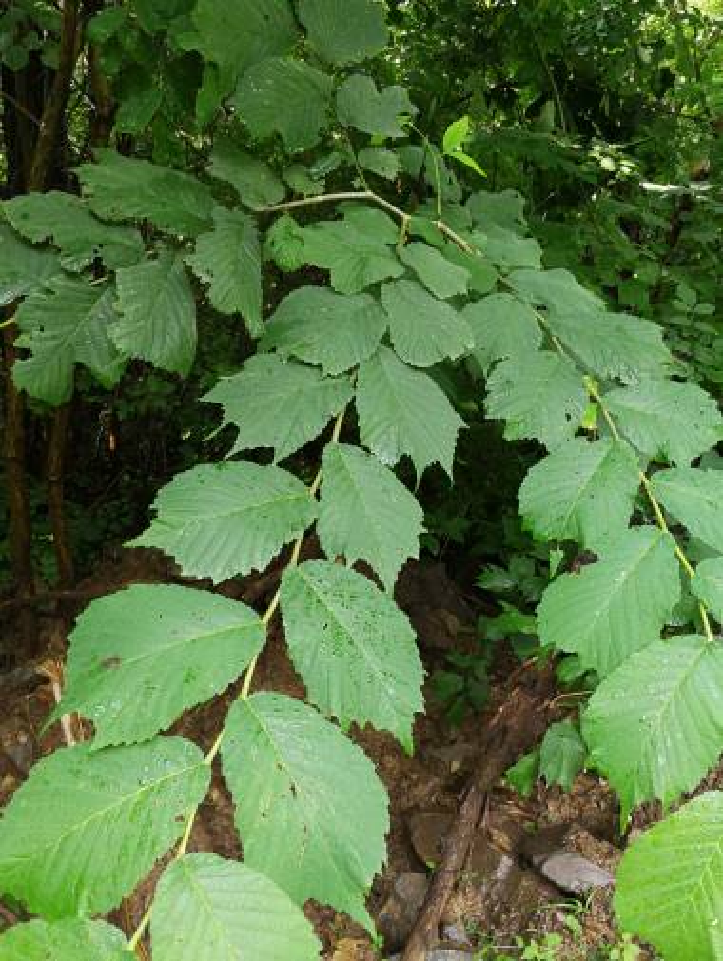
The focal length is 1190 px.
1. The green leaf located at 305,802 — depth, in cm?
65.3 cm
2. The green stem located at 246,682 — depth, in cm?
71.1 cm
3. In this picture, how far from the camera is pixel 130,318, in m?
0.919 m
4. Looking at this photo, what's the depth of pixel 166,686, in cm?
69.5 cm
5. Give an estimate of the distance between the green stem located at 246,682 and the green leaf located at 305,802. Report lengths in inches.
3.5 in
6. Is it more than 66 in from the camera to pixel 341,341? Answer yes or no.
no
